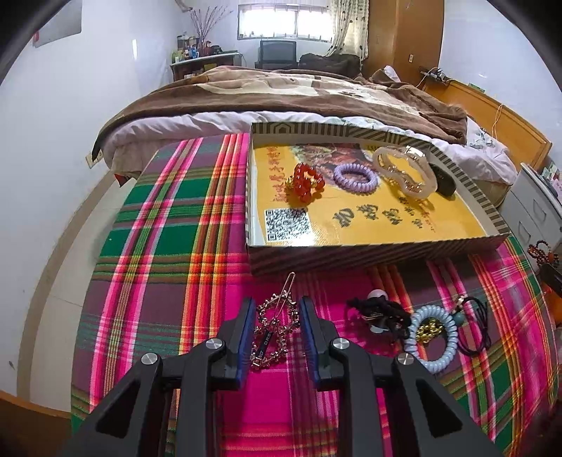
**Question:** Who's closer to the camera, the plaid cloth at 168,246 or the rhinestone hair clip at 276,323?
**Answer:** The rhinestone hair clip

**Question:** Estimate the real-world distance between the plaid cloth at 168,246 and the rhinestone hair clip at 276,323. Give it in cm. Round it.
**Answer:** 11 centimetres

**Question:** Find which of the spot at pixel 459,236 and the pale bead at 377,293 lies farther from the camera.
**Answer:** The spot at pixel 459,236

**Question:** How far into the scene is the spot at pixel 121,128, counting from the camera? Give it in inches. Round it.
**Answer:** 18 inches

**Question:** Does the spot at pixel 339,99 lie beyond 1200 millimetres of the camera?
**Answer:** No

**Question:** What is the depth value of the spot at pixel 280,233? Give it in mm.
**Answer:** 182 millimetres

